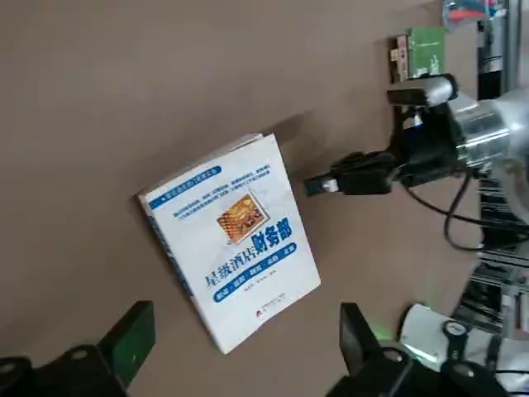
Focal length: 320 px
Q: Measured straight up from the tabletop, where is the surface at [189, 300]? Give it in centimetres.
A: 0.0 centimeters.
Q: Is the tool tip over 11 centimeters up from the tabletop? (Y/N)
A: Y.
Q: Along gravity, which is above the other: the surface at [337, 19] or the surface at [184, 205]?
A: The surface at [184, 205].
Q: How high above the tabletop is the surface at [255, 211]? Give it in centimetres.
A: 3.7 centimeters.
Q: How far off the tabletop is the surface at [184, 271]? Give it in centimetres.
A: 2.0 centimeters.
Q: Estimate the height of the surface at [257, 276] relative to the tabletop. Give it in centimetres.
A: 2.8 centimeters.
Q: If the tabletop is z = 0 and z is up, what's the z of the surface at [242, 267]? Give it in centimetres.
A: 2.6 centimeters.
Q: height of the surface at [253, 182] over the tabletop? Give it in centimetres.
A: 3.9 centimeters.
